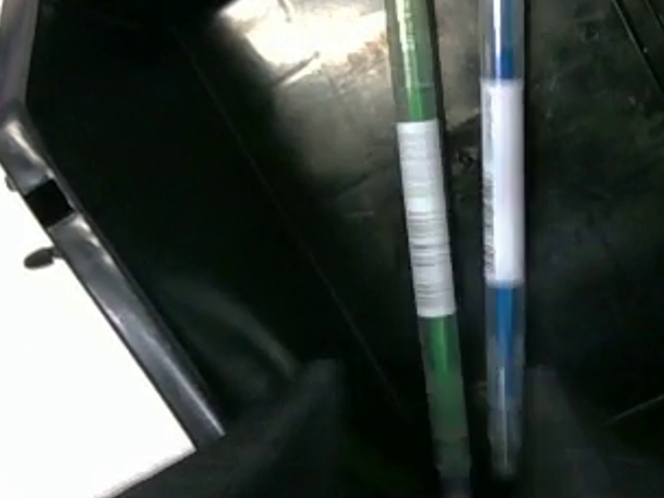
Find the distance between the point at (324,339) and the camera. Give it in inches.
8.4 in from the camera.
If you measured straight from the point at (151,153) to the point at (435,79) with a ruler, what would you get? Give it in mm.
Somewhere around 69 mm.
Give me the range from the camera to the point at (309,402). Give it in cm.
The depth is 12.8 cm.
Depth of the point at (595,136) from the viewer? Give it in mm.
202 mm or so.
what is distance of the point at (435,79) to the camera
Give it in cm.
It's 20.7 cm away.
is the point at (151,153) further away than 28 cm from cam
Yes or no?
No.
